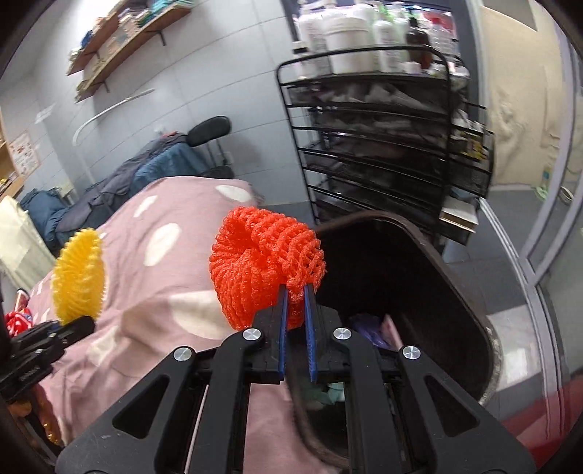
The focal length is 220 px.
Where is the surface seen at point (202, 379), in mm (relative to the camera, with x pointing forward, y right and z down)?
(64, -34, 52)

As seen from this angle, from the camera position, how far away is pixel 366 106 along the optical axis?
16.82 inches

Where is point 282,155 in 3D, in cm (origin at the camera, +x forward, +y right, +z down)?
(128.6, -7.6, -47.8)

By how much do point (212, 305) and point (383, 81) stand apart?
0.50 meters

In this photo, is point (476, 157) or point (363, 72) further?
point (363, 72)

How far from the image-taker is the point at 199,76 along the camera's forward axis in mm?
970

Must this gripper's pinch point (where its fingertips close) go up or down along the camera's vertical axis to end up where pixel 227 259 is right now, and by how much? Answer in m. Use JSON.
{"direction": "up", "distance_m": 0.020}

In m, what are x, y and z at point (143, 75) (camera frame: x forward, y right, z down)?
(0.934, -1.014, -1.062)

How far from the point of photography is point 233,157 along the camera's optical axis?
4.384 feet

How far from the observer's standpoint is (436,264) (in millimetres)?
225

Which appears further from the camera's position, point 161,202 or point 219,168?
point 219,168

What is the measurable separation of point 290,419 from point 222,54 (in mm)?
1407

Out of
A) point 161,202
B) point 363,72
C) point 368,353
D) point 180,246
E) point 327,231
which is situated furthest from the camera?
point 363,72

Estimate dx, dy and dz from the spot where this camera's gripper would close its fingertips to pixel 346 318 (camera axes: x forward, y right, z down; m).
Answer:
(0.325, 0.110, 0.145)

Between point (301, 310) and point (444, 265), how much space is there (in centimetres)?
20.0

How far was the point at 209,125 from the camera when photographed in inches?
43.16

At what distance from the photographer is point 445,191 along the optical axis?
1.344 feet

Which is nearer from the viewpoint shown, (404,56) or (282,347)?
(282,347)

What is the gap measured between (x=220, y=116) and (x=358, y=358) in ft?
4.30

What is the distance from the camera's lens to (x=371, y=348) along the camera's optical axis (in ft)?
0.23

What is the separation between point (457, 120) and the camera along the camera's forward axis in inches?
12.65

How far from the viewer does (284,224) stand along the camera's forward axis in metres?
0.14

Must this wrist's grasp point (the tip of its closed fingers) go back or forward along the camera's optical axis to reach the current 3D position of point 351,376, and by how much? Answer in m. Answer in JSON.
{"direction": "back", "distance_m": 0.070}

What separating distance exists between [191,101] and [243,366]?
1.48m

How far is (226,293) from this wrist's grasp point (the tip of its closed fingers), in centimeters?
4.3

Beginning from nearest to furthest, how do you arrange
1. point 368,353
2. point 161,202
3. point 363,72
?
point 368,353, point 161,202, point 363,72

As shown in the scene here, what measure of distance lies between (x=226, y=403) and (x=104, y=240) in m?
0.53
